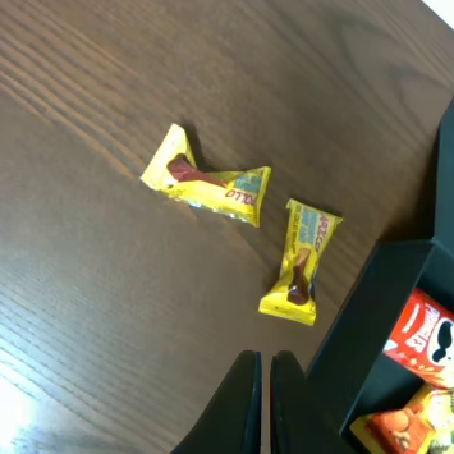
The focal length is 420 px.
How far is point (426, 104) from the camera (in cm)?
45.3
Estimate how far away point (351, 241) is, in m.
0.409
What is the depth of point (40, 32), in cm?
33.4
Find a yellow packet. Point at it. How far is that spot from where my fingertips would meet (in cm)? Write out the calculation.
Where the fingertips would meet: pixel (259, 371), depth ≈ 9.5 cm
Yellow packet: pixel (228, 192), depth ≈ 33.7 cm
Ahead = object depth − fingertip depth = 33.7 − 9.5 = 24.2 cm
Right of the fingertips ≈ -2.8 cm
Down from the fingertips ≈ -6.0 cm
Distance = √(ahead² + right² + down²) = √(24.2² + (-2.8)² + (-6.0)²) = 25.1 cm
